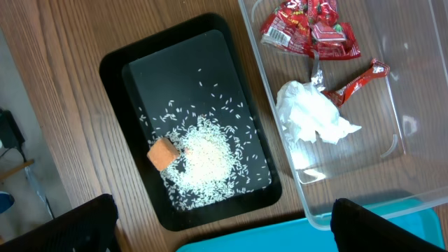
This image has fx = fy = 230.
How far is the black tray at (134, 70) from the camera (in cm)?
32.2
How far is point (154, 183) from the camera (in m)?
0.35
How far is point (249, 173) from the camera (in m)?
0.35
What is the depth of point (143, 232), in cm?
38.1
